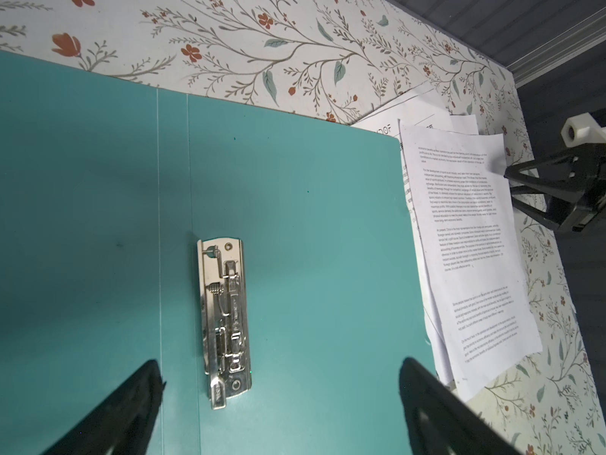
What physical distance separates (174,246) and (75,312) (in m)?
0.06

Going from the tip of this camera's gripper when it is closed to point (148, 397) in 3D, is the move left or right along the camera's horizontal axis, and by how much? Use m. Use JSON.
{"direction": "left", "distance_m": 0.042}

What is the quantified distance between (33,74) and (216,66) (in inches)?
4.69

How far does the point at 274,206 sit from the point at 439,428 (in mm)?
164

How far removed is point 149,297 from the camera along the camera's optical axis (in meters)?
0.15

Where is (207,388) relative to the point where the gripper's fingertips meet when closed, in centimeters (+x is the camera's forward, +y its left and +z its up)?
(6.5, 5.2, -4.6)

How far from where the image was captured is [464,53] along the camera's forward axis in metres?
0.47

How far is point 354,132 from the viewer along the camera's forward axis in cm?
27.7

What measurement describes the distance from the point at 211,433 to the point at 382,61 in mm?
398

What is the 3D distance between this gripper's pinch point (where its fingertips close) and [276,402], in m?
0.11

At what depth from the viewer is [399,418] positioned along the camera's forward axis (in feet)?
0.78

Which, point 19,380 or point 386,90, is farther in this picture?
point 386,90

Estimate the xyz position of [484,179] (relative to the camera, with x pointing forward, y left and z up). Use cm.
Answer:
(40.8, -26.7, 6.7)

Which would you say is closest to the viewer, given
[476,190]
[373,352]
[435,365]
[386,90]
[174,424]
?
[174,424]

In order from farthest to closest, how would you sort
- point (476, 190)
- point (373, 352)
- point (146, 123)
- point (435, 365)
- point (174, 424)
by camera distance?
point (476, 190) → point (435, 365) → point (373, 352) → point (146, 123) → point (174, 424)

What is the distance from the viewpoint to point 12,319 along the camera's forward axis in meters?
0.12

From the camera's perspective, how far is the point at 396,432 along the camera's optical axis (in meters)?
0.23

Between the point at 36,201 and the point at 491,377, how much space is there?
0.46 m

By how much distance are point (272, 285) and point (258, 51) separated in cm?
19.8

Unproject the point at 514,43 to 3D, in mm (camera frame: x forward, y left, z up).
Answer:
(548, -415, 342)

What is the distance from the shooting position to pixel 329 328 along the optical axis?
217 millimetres

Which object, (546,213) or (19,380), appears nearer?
(19,380)

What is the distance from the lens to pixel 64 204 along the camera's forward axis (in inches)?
5.31

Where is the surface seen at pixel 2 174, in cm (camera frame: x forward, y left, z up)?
(12.3, 16.3, 2.7)

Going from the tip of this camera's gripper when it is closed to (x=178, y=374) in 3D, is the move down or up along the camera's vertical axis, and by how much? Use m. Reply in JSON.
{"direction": "down", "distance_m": 0.034}

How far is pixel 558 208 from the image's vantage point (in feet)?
1.29
